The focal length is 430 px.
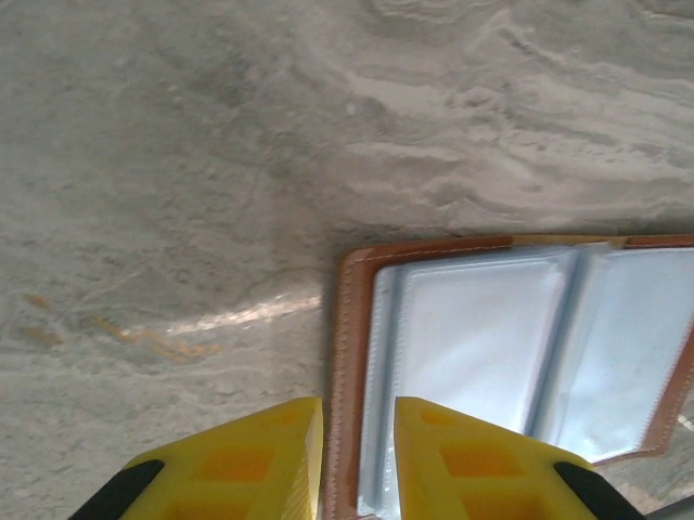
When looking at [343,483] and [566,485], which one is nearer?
[566,485]

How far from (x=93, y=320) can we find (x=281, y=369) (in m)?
0.052

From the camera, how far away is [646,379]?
170 millimetres

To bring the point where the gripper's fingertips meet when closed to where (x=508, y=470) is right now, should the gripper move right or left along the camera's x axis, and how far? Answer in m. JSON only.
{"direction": "right", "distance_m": 0.023}

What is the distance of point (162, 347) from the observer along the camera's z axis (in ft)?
0.374

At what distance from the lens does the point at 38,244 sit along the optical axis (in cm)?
9.6

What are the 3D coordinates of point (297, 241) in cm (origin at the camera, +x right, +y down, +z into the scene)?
(-1.5, -0.5, 11.4)

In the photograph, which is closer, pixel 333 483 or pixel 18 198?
pixel 18 198

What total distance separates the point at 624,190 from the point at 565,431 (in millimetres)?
92

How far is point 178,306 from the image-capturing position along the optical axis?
111 mm

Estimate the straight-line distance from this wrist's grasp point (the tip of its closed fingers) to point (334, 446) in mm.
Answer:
50

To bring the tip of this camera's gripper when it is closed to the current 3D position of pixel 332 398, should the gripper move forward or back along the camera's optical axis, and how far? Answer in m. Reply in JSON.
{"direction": "forward", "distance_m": 0.039}

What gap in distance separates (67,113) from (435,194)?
0.298 feet

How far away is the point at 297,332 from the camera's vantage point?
0.125 meters

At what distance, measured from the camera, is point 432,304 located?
11.9 cm

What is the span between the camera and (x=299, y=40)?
0.097m

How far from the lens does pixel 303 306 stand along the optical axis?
0.401ft

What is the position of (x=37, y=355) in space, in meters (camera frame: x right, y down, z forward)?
(-0.079, 0.024, 0.105)

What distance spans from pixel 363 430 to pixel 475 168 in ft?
0.284

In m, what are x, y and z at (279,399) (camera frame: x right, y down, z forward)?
(-0.023, 0.043, 0.132)

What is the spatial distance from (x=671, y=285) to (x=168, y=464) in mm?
172

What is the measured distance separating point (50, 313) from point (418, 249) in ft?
0.313

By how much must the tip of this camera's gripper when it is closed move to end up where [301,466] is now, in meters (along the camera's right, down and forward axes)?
(-0.009, -0.003, -0.028)

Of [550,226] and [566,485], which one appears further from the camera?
[550,226]

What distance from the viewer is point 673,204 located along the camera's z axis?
0.496 feet

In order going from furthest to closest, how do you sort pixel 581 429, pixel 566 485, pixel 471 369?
pixel 581 429 > pixel 471 369 > pixel 566 485

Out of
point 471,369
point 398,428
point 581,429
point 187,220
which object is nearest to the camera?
point 398,428
